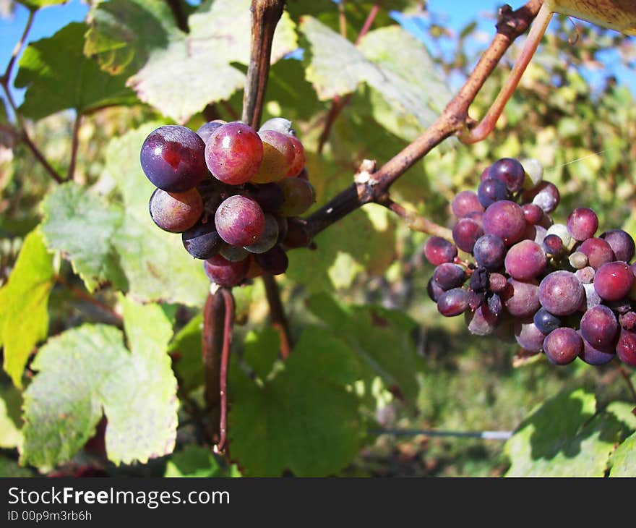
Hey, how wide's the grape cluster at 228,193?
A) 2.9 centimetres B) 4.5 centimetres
B

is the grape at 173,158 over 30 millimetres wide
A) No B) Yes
A

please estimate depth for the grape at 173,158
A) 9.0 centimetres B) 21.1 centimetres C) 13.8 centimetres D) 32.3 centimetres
B

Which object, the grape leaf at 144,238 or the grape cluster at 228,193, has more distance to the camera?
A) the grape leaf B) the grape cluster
A

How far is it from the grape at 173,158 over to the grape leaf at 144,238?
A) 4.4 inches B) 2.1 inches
A

